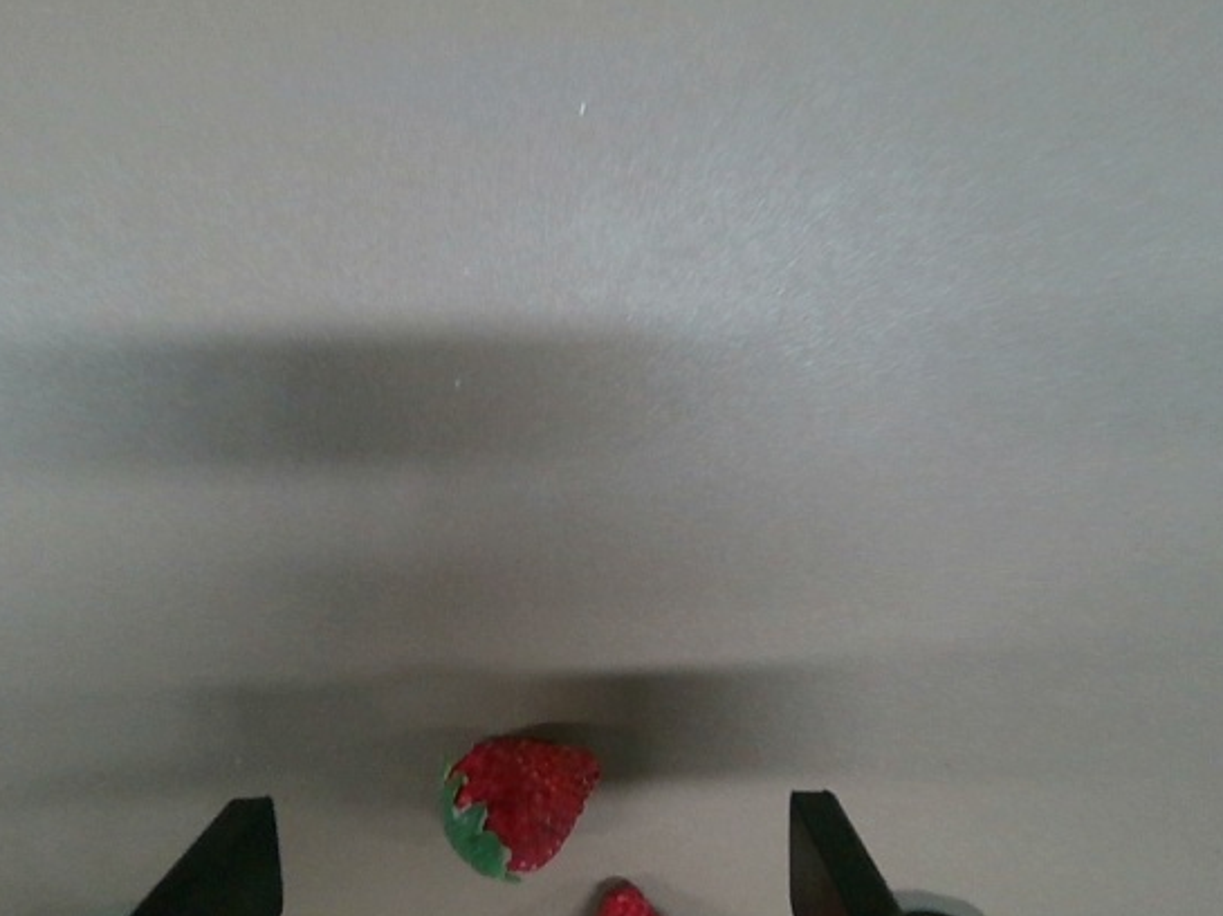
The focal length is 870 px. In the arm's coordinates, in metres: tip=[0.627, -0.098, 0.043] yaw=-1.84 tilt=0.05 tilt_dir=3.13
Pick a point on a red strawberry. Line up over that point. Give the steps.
Red strawberry: at (515, 795)
Where the gripper would land: (545, 704)
Gap right in the image ≈ -0.006 m
Gap up in the image ≈ -0.014 m
Image right, in the arm's axes = (cos(yaw), sin(yaw)) = (cos(-1.84), sin(-1.84)) = (-0.266, -0.964)
Image up, in the arm's axes = (-sin(yaw), cos(yaw)) = (0.964, -0.266)
Move = gap right × image right + gap up × image up = -0.006 × (-0.266, -0.964) + (-0.014) × (0.964, -0.266) = (-0.012, 0.010) m
New position = tip + move = (0.627, -0.098) + (-0.012, 0.010) = (0.615, -0.088) m
Length of the move = √((-0.012)² + 0.010²) = 0.016 m
Lined up before moving (within 0.02 m)? 0.016 < 0.02, so yes
